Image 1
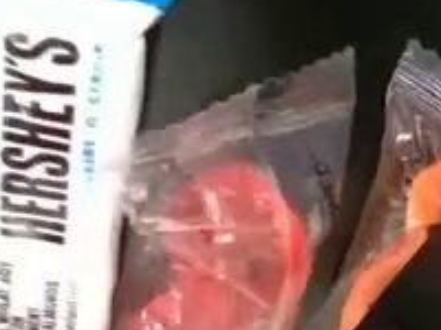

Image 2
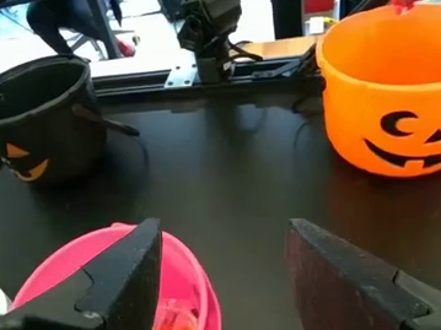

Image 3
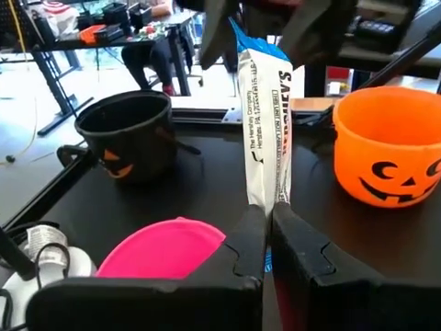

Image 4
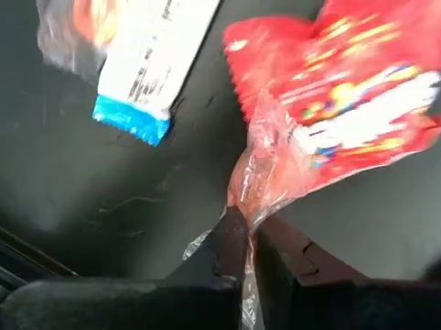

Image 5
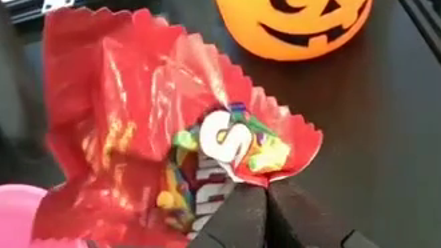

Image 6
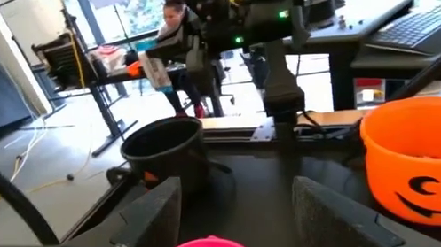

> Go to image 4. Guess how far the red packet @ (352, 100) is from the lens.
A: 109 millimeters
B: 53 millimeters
A
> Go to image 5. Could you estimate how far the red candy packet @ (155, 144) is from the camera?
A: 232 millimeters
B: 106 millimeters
B
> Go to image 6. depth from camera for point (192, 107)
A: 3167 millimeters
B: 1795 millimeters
A
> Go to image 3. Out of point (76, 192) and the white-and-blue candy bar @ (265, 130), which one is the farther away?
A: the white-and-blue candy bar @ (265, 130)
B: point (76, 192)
B
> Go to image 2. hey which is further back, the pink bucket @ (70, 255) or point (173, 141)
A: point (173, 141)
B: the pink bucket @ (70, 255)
A
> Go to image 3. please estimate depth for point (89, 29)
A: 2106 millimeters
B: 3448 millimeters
A
